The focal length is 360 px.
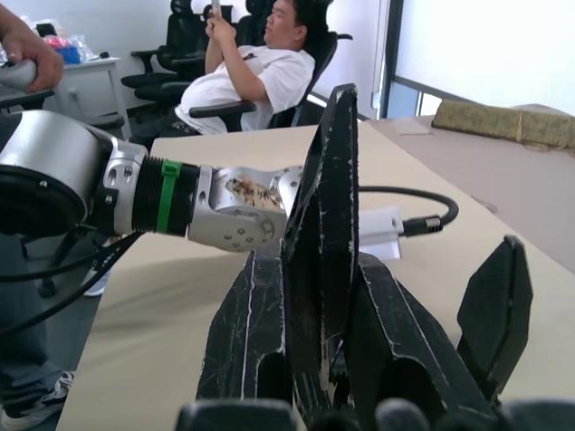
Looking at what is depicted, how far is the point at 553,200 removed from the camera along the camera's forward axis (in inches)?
16.09

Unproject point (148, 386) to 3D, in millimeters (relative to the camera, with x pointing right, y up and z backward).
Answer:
(-88, -108, -225)

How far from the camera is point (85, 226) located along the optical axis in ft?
0.797

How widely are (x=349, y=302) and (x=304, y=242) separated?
0.052ft

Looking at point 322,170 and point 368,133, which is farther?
point 368,133

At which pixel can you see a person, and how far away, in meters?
(241, 74), 1.189 meters

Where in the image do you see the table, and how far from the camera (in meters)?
(161, 297), 0.294 meters

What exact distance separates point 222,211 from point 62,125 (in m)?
0.113

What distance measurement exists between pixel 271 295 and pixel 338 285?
15 millimetres

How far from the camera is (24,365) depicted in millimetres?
826

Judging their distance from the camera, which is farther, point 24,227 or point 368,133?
point 368,133

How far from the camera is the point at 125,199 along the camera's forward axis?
0.239 m

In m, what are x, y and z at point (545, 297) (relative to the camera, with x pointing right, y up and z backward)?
(0.205, -0.065, -0.280)

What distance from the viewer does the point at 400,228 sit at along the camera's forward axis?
0.184m

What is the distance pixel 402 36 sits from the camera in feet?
4.402

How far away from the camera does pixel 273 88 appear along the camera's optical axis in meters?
1.238

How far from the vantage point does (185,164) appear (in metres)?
0.253

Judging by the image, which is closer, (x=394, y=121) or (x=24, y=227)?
(x=24, y=227)

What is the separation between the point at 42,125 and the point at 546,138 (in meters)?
0.641
